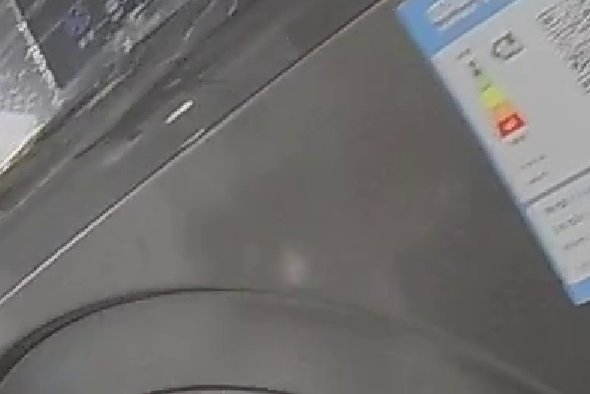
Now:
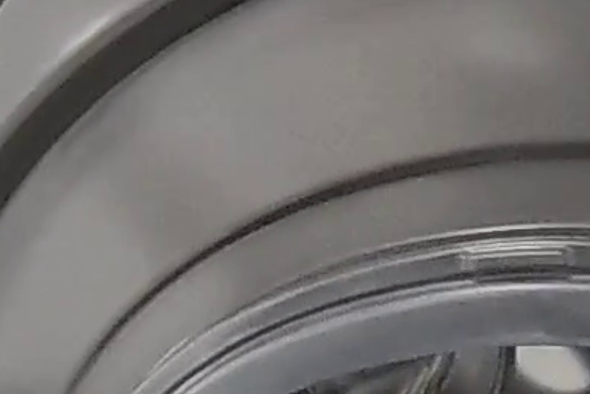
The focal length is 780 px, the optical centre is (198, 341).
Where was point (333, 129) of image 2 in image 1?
[189, 364]
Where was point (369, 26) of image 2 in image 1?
[205, 327]
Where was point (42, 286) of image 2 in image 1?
out of view
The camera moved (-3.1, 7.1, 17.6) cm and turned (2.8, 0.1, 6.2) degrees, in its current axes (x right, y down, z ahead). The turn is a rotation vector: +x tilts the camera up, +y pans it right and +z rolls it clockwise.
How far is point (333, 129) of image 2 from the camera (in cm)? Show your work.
In image 1: (189, 364)
Lens distortion: small
With the camera's turn undone = (189, 364) rotated by (-2.8, -0.1, -6.2) degrees = (192, 403)
Disparity in y = 403 - 129 = 274 px
Pixels from centre = 403 - 341 = 62 px
Depth = (focal length * move down - pixels from centre * move ahead) / disparity = (780 * 7.1 - 62 * 17.6) / 274 = (5538 - 1091.2) / 274 = 4446.8 / 274 = 16.2 cm
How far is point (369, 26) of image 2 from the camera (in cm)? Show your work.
In image 1: (205, 327)
Lens distortion: too large to triangulate
Depth: about 14.4 cm
